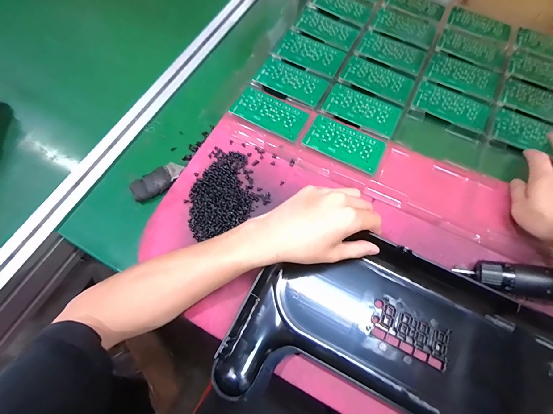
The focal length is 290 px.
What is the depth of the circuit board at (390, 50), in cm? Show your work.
Opposite edges: (360, 41), (421, 63)
Real size ≈ 11.0 cm
Size in pixels = sqrt((421 - 360)^2 + (63 - 41)^2) = 65 px
Depth = focal length * real size / size in pixels = 290 * 11.0 / 65 = 49.1 cm
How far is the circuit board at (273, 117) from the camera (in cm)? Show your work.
Opposite edges: (237, 98), (302, 128)
Real size ≈ 10.5 cm
Size in pixels = sqrt((302 - 237)^2 + (128 - 98)^2) = 72 px
Depth = focal length * real size / size in pixels = 290 * 10.5 / 72 = 42.3 cm
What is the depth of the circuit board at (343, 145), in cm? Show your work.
Opposite edges: (309, 128), (380, 160)
Real size ≈ 11.0 cm
Size in pixels = sqrt((380 - 309)^2 + (160 - 128)^2) = 78 px
Depth = focal length * real size / size in pixels = 290 * 11.0 / 78 = 40.9 cm
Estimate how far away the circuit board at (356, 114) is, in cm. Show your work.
Opposite edges: (328, 95), (396, 125)
Real size ≈ 11.1 cm
Size in pixels = sqrt((396 - 328)^2 + (125 - 95)^2) = 74 px
Depth = focal length * real size / size in pixels = 290 * 11.1 / 74 = 43.5 cm
